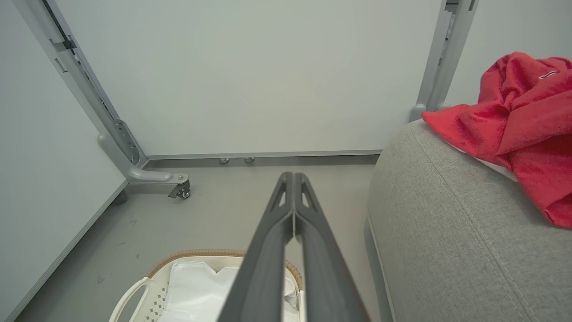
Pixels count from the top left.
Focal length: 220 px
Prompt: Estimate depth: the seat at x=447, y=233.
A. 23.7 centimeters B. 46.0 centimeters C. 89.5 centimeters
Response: A

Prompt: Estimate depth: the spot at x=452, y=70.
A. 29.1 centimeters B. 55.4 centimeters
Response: B

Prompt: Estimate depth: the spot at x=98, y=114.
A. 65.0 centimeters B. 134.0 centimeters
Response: A

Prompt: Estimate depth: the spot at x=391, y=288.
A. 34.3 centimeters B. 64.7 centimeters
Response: A

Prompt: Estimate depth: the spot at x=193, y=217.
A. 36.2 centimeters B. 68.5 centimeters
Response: B

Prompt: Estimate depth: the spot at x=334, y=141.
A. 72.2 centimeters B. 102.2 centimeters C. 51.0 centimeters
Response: A

